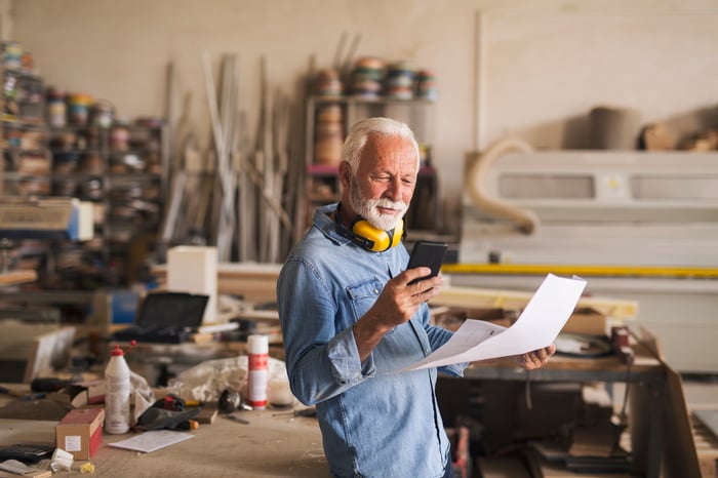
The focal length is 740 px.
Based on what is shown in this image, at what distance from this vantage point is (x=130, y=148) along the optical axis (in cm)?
716

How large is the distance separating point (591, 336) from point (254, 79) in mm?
4832

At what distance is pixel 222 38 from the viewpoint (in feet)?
23.7

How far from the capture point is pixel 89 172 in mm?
7035

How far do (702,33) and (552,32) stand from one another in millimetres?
1342

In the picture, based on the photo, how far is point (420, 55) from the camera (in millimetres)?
7020

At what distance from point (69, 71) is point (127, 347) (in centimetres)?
526

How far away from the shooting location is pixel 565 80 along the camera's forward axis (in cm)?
691

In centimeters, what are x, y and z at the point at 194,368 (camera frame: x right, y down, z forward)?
(-60, 47, 270)

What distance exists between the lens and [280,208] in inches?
274

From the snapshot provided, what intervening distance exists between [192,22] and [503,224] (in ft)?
11.9

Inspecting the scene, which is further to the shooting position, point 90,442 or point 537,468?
point 537,468

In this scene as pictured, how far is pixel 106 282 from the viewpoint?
6914 millimetres

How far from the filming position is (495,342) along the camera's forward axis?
1.60 metres

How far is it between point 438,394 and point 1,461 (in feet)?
8.03

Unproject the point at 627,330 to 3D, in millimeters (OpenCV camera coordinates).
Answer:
(1151, 394, 3188)

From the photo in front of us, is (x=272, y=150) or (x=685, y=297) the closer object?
(x=685, y=297)

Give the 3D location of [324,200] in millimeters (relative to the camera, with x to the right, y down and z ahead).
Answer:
(-318, -356, 6883)

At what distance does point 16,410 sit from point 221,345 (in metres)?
0.88

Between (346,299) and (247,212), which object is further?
(247,212)

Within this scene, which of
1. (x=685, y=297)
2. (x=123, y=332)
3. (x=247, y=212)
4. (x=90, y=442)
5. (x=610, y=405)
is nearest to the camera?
(x=90, y=442)

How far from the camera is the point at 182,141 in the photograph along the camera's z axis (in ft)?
23.9

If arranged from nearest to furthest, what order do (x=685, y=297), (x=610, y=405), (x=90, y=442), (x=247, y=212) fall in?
(x=90, y=442) < (x=610, y=405) < (x=685, y=297) < (x=247, y=212)
